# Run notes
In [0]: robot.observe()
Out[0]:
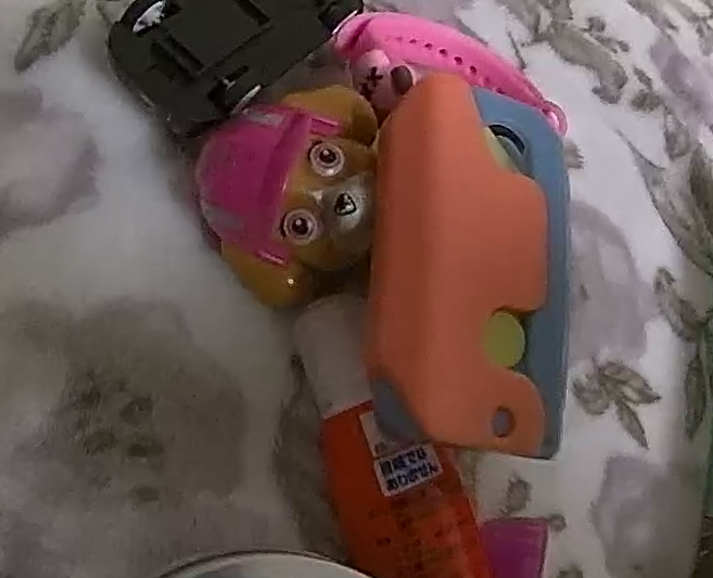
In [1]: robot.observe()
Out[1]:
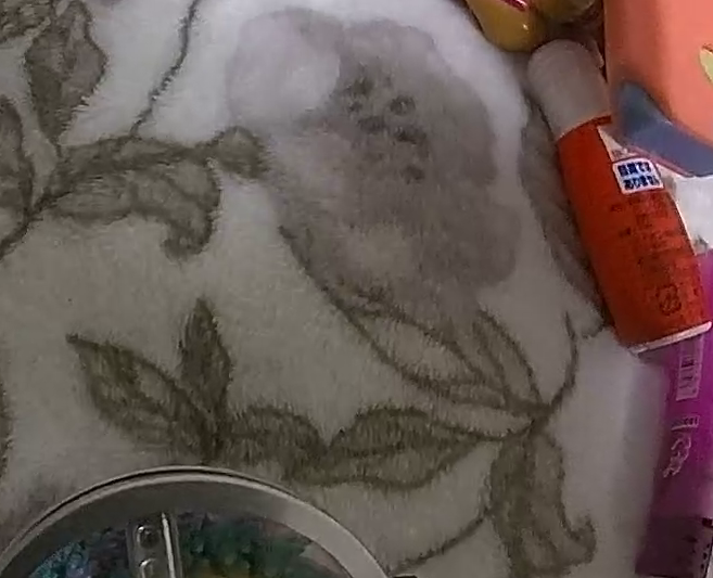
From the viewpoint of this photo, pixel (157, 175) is 0.128 meters away.
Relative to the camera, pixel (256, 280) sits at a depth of 0.128 meters.
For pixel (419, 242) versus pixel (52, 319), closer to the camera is pixel (52, 319).
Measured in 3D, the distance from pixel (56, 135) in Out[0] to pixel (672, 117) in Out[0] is 0.221 meters.
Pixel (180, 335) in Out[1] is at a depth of 0.121 meters.
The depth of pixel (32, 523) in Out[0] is 0.113 meters.
